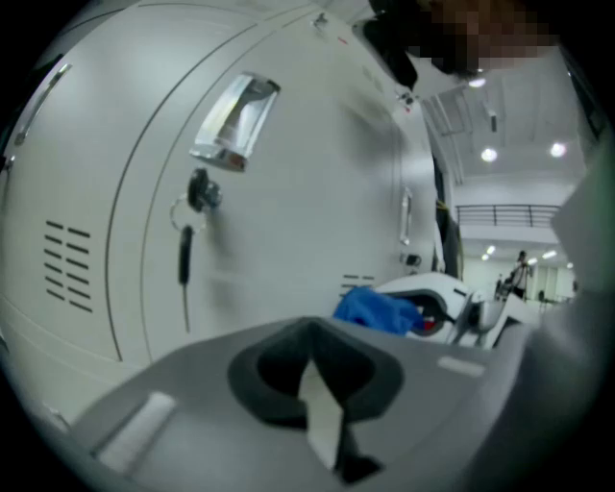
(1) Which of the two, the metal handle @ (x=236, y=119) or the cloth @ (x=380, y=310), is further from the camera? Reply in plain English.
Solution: That's the cloth.
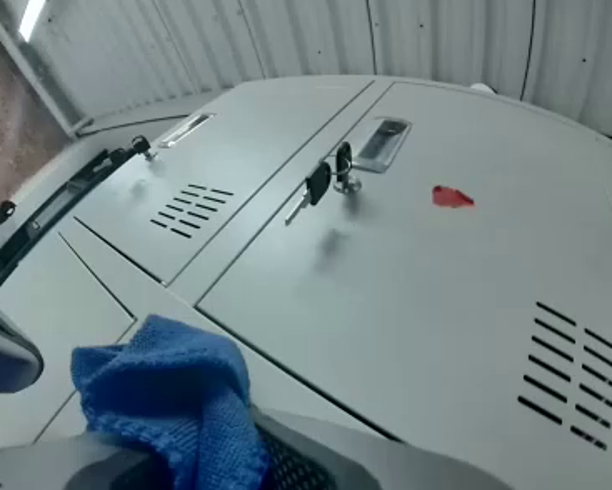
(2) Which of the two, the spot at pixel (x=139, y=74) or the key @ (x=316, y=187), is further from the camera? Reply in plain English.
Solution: That's the spot at pixel (x=139, y=74).
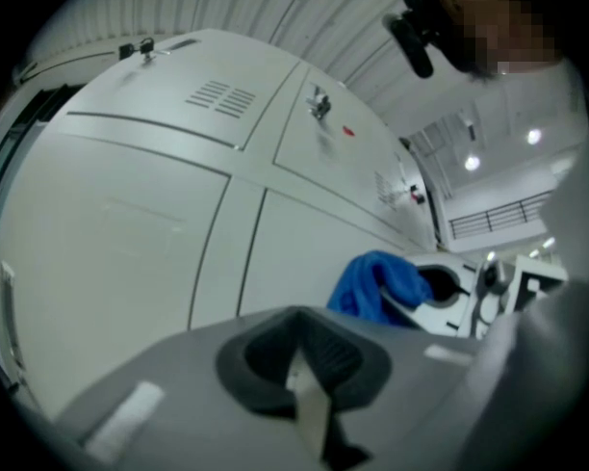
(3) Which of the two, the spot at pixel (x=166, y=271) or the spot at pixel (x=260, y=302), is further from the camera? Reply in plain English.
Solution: That's the spot at pixel (x=260, y=302).
